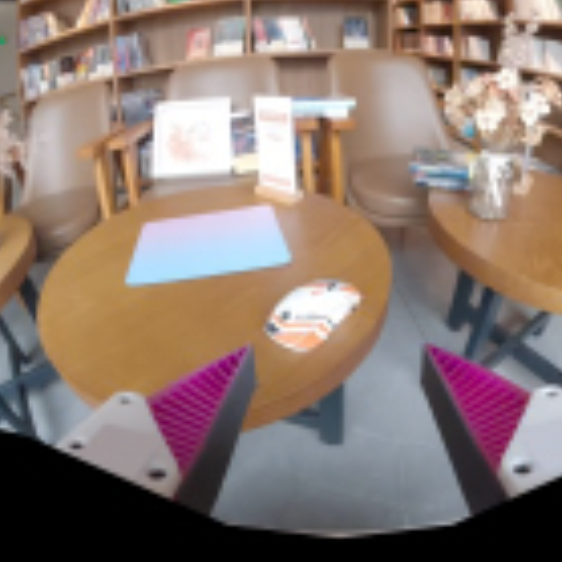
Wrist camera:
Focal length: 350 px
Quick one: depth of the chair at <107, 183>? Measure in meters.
approx. 1.011 meters
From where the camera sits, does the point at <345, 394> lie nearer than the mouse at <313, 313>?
no
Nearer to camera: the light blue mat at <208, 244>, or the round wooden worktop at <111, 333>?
the round wooden worktop
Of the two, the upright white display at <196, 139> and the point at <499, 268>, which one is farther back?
the upright white display at <196, 139>
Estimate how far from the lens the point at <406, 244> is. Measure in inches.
approx. 55.9 inches
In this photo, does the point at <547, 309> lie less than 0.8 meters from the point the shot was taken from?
yes
